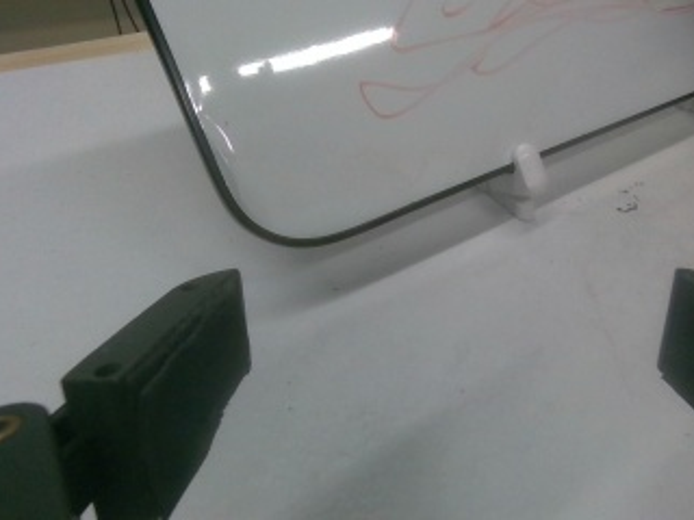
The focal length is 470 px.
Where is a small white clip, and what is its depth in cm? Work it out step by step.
Position in the image: (515, 189)
Edge pixels: (505, 206), (543, 164)
Apparent size = √((543 − 505)² + (206 − 164)²) = 57 px
Physical size ≈ 2.6 cm
Depth = focal length × physical size / apparent size = 470 × 2.6 / 57 = 21.4 cm
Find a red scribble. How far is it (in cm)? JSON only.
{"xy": [534, 27], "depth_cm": 21.2}
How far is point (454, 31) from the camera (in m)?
0.194
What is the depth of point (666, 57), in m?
0.250
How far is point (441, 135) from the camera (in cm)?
19.3
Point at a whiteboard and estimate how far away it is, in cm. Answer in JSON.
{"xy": [365, 102], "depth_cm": 17.9}
